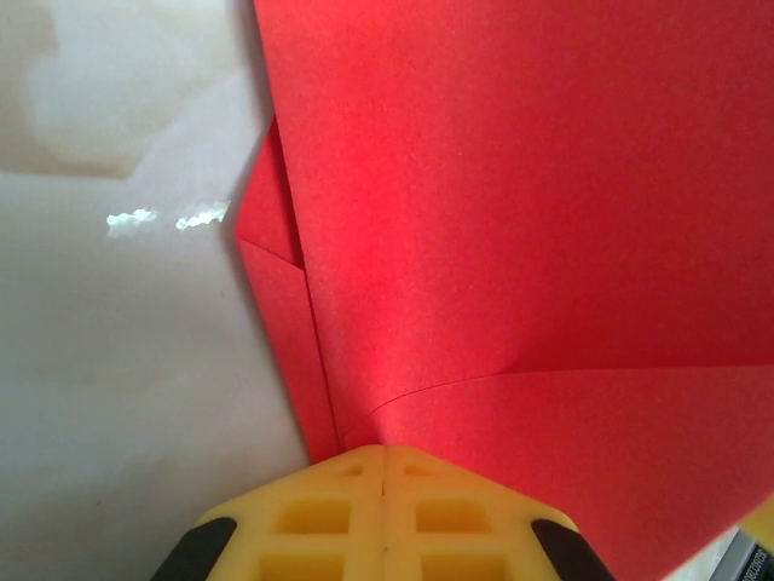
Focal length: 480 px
up or down in the cam view to aim at the red paper at (530, 182)
Answer:
up
how far is the red paper at (530, 182) off the gripper centerline, left or right? Use millimetres.
Answer:
28 millimeters right
What is the depth gap between the gripper fingertips and the red paper at (530, 182), along the approach direction only? Use millimetres.
Answer:
23 millimeters
